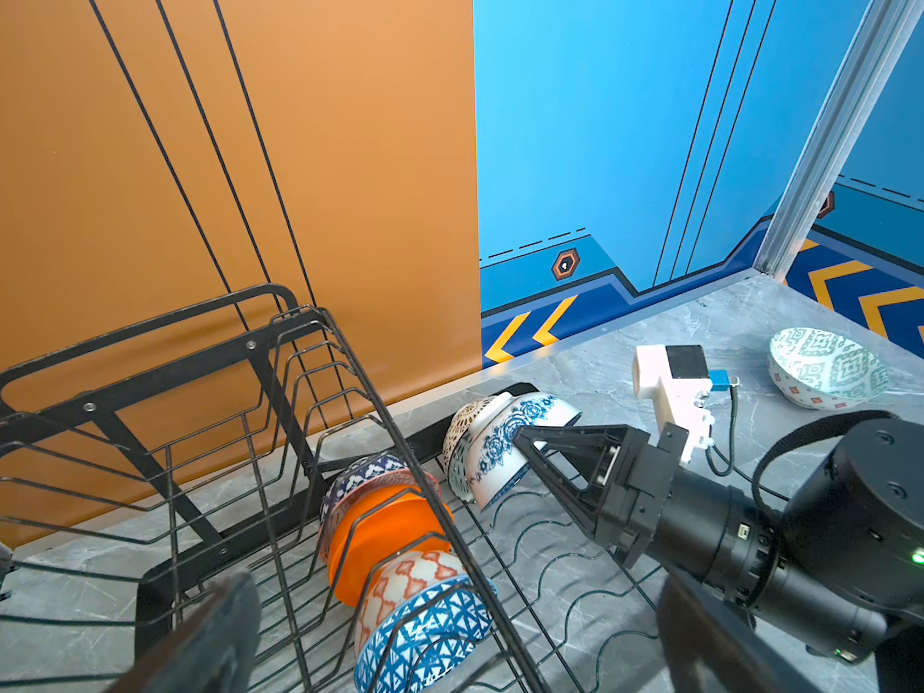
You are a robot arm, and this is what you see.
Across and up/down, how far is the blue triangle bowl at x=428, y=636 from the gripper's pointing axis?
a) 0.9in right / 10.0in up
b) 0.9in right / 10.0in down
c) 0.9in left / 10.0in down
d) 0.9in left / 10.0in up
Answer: c
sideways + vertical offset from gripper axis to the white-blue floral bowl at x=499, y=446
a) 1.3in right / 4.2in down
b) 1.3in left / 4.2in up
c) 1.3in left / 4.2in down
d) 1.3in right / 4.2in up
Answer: a
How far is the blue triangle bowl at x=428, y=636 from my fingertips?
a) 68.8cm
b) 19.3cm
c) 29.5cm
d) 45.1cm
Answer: c
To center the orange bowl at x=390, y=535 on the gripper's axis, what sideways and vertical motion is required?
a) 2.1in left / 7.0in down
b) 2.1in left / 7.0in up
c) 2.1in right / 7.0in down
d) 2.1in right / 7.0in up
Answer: a
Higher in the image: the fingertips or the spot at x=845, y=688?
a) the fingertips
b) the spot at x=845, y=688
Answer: a
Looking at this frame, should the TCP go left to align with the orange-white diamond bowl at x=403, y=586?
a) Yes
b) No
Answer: a
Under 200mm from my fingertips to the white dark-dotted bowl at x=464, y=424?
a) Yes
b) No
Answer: b
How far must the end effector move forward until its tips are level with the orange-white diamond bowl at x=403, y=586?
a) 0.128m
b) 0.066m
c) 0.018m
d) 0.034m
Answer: a
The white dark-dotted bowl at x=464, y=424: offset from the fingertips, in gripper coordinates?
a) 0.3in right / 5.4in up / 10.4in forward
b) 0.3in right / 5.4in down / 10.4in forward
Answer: b
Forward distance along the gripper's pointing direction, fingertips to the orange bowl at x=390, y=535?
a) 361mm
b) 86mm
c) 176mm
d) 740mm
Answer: c
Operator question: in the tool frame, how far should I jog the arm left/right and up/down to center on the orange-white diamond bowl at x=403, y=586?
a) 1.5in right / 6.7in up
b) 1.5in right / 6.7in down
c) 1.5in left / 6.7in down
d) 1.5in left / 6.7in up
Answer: c
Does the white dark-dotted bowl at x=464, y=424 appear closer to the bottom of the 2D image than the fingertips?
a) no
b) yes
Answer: a
